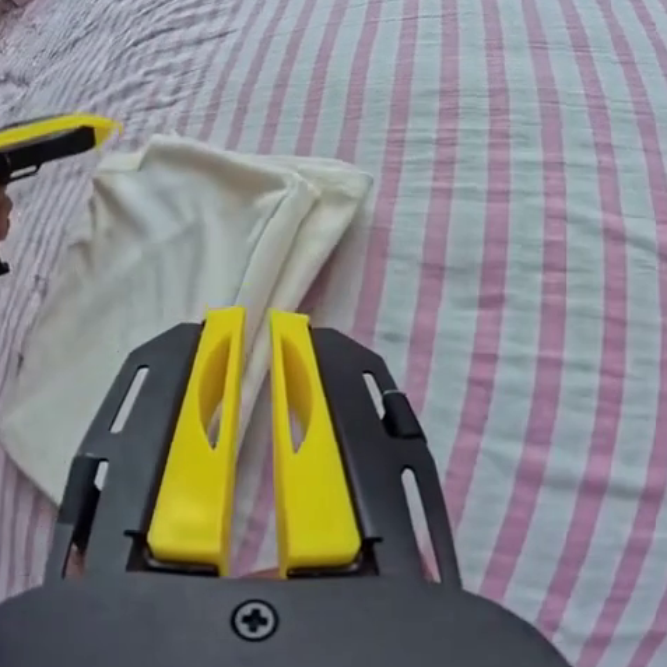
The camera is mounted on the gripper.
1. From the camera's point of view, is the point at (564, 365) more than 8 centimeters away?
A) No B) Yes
B)
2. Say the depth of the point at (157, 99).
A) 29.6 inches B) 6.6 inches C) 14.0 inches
C)
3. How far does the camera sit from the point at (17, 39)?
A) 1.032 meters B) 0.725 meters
B)
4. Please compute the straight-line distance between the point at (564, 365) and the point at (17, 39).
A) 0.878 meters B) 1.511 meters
B)
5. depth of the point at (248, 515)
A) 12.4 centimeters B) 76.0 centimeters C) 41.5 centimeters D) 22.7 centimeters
D)
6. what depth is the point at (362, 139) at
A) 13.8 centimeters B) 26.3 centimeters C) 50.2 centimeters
B)
